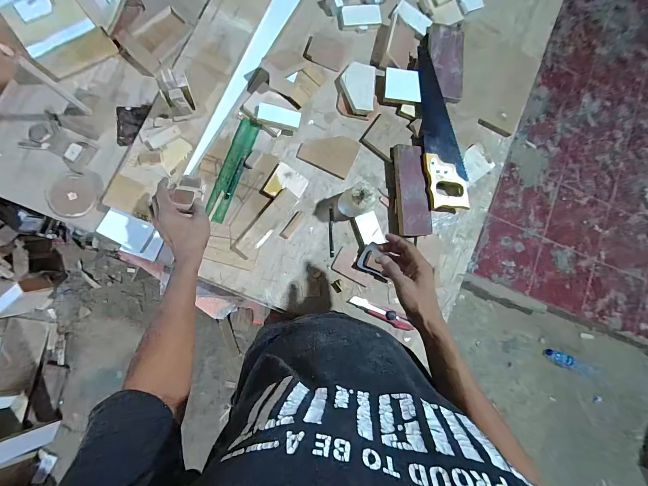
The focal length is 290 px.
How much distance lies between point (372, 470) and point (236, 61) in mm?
759

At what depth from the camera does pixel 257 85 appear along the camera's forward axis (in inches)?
26.60

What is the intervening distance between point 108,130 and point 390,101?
25.71 inches

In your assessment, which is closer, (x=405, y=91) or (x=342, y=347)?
(x=342, y=347)

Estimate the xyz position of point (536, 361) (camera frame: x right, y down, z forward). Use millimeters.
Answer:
(1097, 614, 1501)

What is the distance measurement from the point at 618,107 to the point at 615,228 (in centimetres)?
60.0

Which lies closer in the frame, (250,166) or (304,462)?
(304,462)

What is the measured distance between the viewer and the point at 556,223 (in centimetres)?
142.9

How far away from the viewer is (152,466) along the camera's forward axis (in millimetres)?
246

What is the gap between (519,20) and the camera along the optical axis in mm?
788

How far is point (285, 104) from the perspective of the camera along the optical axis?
69.0 centimetres

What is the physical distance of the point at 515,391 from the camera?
1.488m

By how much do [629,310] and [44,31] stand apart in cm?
237.7

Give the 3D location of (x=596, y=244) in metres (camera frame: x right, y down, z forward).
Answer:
(1.351, 0.010, 1.437)

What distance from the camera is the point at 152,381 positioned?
14.24 inches

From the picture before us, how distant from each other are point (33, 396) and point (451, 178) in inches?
68.97

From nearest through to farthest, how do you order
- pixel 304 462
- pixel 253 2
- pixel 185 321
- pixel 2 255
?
pixel 304 462 → pixel 185 321 → pixel 253 2 → pixel 2 255

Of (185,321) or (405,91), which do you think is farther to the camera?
(405,91)

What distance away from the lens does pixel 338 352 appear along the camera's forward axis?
0.360 metres

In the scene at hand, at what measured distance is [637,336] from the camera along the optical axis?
1484 mm

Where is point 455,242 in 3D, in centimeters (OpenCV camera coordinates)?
(34.0, -0.2, 75.2)

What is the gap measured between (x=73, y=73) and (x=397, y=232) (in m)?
0.808

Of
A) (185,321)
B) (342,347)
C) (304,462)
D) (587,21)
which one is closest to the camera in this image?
(304,462)
